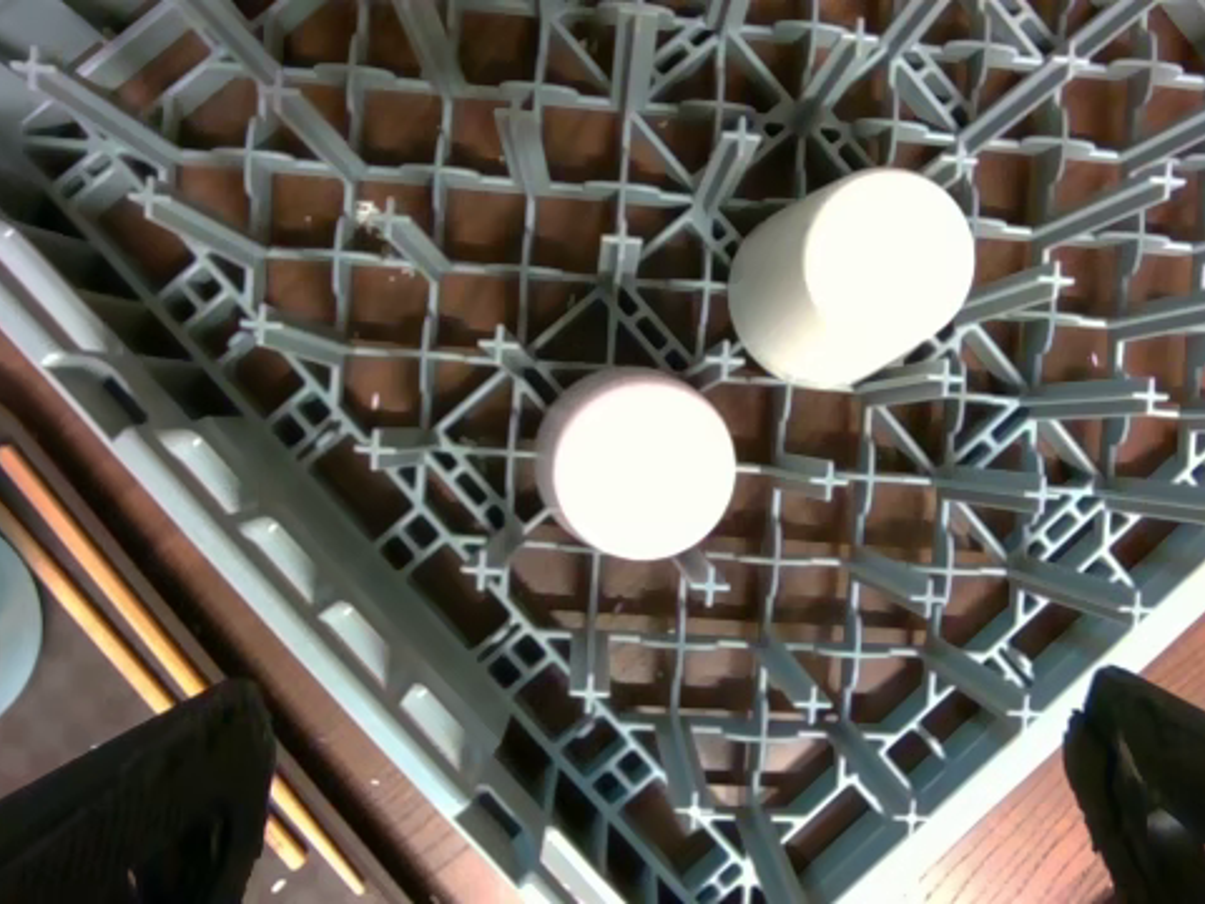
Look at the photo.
Q1. What's the actual width across the white cup seen at (852, 267)? Answer in cm. A rough figure will do. Write numbers in words.
A1. Six centimetres.

Q2. Work out how long the white cup seen at (852, 267) is. Answer in cm. A rough figure will do. Write numbers in words.
A2. Nine centimetres.

